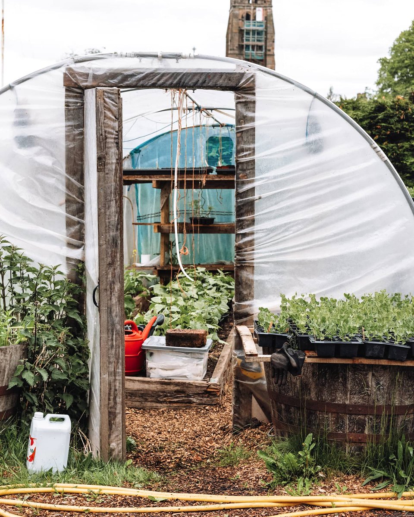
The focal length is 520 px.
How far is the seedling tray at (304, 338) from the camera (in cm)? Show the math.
Edges: (290, 321), (302, 351)
Actual span ≈ 19.2 cm
Span in pixels = √((302 − 290)² + (351 − 321)²) = 32 px
Depth = focal length × actual span ÷ span in pixels = 520 × 19.2 ÷ 32 = 312.0 cm
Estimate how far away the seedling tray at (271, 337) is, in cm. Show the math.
Edges: (254, 327), (289, 340)
Actual span ≈ 22.8 cm
Span in pixels = √((289 − 254)² + (340 − 327)²) = 37 px
Depth = focal length × actual span ÷ span in pixels = 520 × 22.8 ÷ 37 = 320.4 cm
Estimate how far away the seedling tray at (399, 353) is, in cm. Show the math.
Edges: (387, 348), (410, 348)
Actual span ≈ 12.4 cm
Span in pixels = 410 − 387 = 23 px
Depth = focal length × actual span ÷ span in pixels = 520 × 12.4 ÷ 23 = 280.3 cm
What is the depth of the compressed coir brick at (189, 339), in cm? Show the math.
Edges: (165, 338), (206, 339)
Actual span ≈ 37.4 cm
Span in pixels = √((206 − 165)² + (339 − 338)²) = 41 px
Depth = focal length × actual span ÷ span in pixels = 520 × 37.4 ÷ 41 = 474.3 cm
